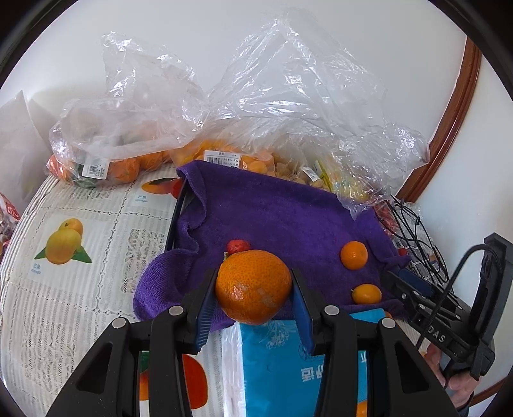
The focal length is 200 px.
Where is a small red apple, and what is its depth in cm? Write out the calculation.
Position in the image: (237, 245)
Edge pixels: (226, 248), (249, 242)
Size in pixels = √((249 − 226)² + (248 − 242)²) = 24 px
Physical size ≈ 2.4 cm
Distance from the camera = focal length × physical size ÷ size in pixels = 200 × 2.4 ÷ 24 = 20.0 cm
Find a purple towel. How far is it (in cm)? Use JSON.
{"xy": [301, 223], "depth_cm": 29.2}
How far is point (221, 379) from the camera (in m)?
0.125
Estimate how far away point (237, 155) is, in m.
0.283
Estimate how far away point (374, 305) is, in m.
0.184
